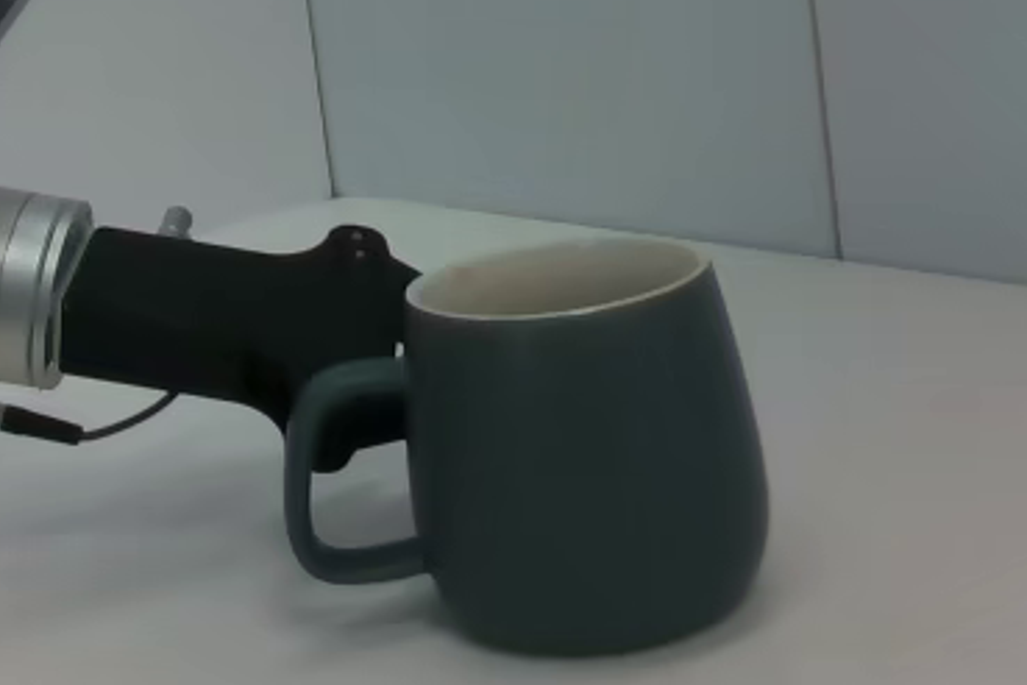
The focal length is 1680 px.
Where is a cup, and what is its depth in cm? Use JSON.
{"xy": [583, 432], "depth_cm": 42.7}
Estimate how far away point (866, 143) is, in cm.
72.7
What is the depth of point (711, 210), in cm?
80.9
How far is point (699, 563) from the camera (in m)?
0.433
